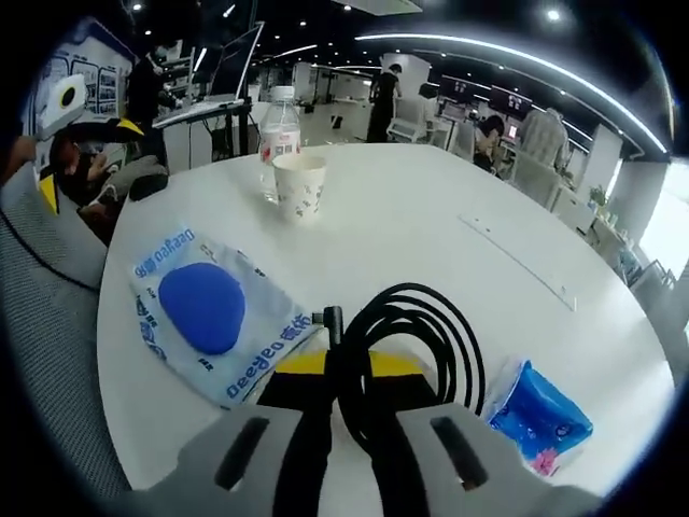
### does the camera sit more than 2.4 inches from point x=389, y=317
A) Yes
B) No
A

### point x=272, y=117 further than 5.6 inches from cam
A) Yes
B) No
A

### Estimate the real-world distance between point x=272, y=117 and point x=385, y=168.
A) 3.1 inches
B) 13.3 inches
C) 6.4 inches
B

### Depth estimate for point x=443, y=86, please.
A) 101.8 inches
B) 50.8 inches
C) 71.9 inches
A

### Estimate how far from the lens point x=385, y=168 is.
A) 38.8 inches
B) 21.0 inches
B

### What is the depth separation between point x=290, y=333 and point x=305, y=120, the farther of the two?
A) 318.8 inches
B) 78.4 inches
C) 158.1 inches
C

